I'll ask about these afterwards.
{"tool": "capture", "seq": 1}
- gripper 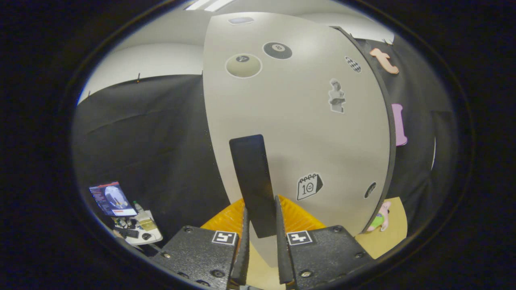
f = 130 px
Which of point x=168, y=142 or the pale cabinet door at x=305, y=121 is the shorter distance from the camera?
The pale cabinet door at x=305, y=121.
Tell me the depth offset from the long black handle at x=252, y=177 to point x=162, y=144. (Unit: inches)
About 25.3 inches further away.
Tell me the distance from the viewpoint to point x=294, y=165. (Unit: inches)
Roughly 6.0 inches.
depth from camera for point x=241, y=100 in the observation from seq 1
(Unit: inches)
About 5.7 inches from the camera.
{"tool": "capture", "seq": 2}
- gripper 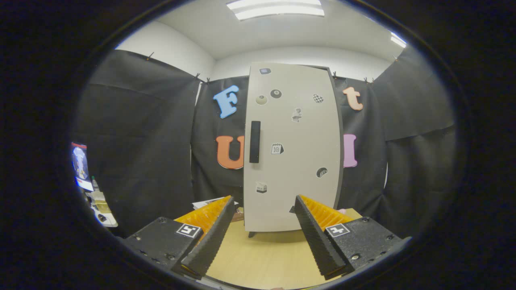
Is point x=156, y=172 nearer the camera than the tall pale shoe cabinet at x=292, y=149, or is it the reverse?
The tall pale shoe cabinet at x=292, y=149 is closest.
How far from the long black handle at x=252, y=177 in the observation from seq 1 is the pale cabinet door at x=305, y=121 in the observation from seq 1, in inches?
They're about 3.9 inches apart.
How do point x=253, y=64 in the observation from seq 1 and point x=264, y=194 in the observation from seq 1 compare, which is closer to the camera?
point x=264, y=194 in the observation from seq 1
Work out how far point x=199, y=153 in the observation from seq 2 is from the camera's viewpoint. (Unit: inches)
Depth: 43.7 inches.
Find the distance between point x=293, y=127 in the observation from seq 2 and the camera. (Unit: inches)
Looks like 12.9 inches.
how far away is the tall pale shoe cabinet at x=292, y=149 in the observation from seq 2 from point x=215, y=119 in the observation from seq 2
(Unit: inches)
39.7 inches
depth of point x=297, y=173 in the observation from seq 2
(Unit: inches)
12.7 inches or so.
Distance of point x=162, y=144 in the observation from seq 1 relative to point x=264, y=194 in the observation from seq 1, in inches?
~38.0 inches
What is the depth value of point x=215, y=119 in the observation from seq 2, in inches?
Roughly 44.7 inches from the viewpoint.
